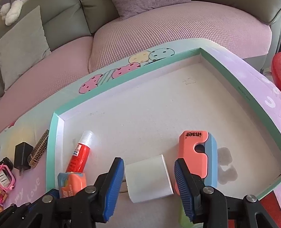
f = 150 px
Give me the depth of the spot at (95,165). Measure in centimeters.
=> about 18.8 cm
Give me the depth of the white charger located at (148,178). Measure in centimeters.
=> about 13.3 cm
Give me the depth of the spot at (70,150). Measure in centimeters.
=> about 21.8 cm
Give me the depth of the spot at (59,71). Measure in centimeters.
=> about 46.7 cm
